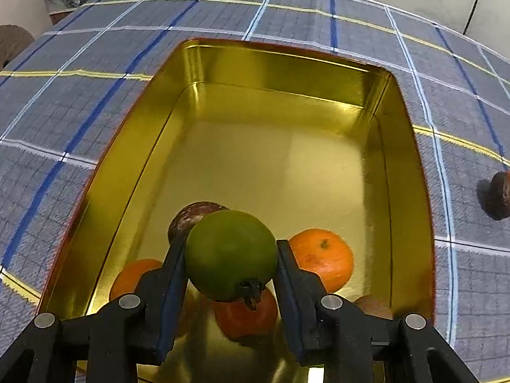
Operator: Which way across the photo must the orange fruit at (319, 251) be dragged so that it reaches the green fruit at (231, 248)? Answer right or left.
Robot: Left
Operator: Keeping the orange fruit at (319, 251) where it is, which way must the brown fruit at (190, 215) be moved to reach it, right or left?
Robot: Right
Operator: Is the green fruit at (231, 248) too wide to fit between gripper fingers that open to 7.9 centimetres? Yes or no?
Robot: No
